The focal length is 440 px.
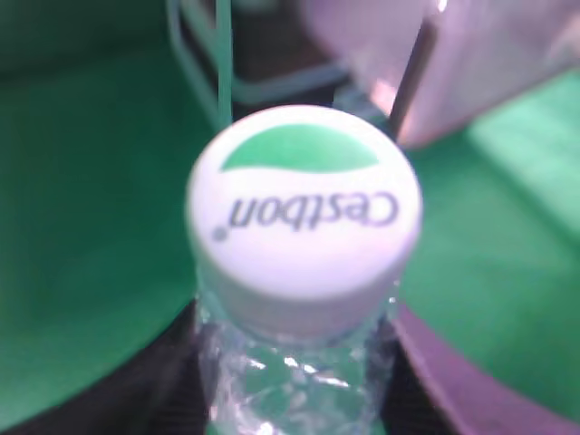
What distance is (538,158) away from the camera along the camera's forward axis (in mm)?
575

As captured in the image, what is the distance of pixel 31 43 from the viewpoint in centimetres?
53.8

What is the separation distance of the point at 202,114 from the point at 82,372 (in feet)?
1.049

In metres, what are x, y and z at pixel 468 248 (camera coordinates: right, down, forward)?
(0.193, 0.050, 0.487)

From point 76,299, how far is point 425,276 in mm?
339

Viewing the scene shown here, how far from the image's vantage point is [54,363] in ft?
1.235

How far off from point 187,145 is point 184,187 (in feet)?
0.202

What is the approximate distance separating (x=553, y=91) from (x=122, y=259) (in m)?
0.624

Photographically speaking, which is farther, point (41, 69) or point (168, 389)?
point (41, 69)

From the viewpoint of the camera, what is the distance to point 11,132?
51.0 cm

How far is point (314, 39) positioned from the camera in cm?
43.4

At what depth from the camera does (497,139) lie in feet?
1.929

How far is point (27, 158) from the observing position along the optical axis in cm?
49.3

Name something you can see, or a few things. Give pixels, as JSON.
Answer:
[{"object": "water bottle", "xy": [304, 218]}]

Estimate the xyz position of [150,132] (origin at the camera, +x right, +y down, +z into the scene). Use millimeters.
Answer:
(-167, -84, 536)

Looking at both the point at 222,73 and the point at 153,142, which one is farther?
the point at 153,142

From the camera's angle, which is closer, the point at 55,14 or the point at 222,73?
the point at 222,73

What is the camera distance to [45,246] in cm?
43.6
